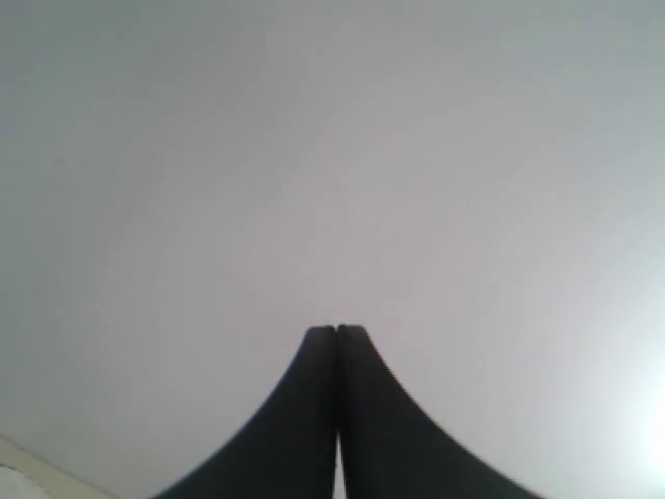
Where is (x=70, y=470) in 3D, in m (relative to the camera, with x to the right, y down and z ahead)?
(-0.347, 0.326, 0.689)

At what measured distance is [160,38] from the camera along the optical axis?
0.533 m

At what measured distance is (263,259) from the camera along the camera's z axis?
2.004 ft

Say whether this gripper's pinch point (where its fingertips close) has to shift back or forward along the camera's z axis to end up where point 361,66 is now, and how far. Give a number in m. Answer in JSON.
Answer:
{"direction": "forward", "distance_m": 0.426}

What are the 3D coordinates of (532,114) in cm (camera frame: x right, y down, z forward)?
(22.2, -12.2, 56.4)

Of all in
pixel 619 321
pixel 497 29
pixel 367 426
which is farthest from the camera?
pixel 619 321

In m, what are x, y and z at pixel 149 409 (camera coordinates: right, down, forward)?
(-0.234, 0.236, 0.666)

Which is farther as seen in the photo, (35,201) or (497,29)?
(35,201)

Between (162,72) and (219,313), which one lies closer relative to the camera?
(162,72)

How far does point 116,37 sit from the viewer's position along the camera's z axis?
1.744 ft

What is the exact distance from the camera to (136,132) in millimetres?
561

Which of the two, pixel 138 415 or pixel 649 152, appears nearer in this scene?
pixel 649 152

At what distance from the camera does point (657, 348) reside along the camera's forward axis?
658 millimetres

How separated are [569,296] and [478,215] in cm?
16.0

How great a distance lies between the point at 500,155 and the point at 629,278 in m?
0.228

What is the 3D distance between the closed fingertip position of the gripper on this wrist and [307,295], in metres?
0.509

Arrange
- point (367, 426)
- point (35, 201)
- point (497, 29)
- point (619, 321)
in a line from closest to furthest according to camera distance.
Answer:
point (367, 426)
point (497, 29)
point (35, 201)
point (619, 321)

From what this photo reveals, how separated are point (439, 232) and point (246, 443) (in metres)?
0.552

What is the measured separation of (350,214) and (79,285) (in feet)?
1.092

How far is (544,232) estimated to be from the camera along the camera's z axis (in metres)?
0.606

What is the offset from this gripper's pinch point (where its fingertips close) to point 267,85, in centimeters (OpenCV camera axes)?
(-6.9, -18.3, 43.1)

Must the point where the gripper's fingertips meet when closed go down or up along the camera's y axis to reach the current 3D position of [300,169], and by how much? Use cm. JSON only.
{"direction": "up", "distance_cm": 9.6}

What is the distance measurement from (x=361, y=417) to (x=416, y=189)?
1.716 ft

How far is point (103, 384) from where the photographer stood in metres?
0.655

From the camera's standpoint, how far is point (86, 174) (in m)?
0.572

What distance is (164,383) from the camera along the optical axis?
0.655 m

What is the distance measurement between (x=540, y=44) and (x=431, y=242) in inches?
9.55
